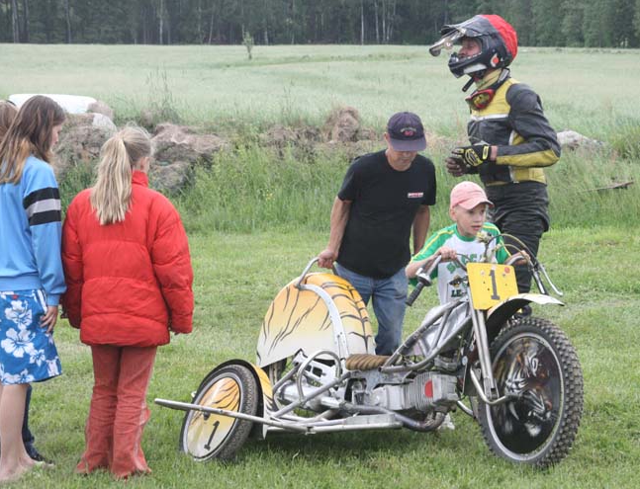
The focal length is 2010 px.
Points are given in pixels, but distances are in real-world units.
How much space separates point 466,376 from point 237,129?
24.1 metres

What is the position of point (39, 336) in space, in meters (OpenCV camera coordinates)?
(-1.38, 0.45, 9.88)

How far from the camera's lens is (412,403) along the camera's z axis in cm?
1026

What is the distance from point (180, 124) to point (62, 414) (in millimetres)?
22123

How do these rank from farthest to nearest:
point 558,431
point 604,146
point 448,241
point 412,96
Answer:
point 412,96 → point 604,146 → point 448,241 → point 558,431

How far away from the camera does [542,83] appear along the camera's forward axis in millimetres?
64689

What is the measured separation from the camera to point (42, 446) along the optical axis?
37.2 ft

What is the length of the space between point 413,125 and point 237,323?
7017 millimetres

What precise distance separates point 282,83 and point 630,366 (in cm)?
4979

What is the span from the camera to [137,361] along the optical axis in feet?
32.7

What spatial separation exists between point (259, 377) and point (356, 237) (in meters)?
1.76

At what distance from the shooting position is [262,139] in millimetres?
32375

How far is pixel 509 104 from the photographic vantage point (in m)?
12.2

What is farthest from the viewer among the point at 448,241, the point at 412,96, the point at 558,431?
the point at 412,96

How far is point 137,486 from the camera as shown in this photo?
31.5 feet

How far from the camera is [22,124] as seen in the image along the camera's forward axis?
10015mm

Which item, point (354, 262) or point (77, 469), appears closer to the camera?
point (77, 469)

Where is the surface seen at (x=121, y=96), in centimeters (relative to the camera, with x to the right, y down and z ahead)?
(-419, -313, 4237)

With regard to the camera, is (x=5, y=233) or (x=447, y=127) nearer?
(x=5, y=233)

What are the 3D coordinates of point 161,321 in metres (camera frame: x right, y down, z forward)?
(-0.77, 0.38, 9.84)

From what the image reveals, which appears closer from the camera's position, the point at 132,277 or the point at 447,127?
the point at 132,277

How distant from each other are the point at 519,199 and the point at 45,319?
3.56 m

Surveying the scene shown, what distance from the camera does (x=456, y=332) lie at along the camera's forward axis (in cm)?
977
